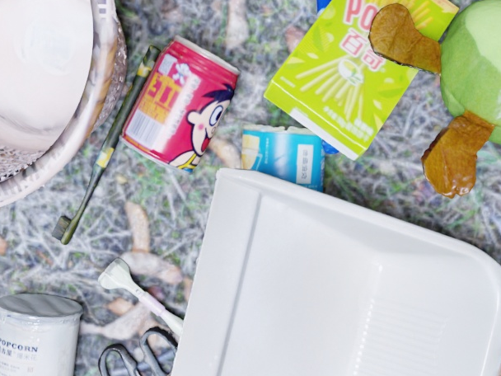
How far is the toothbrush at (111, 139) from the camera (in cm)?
63.8
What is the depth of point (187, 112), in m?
0.569
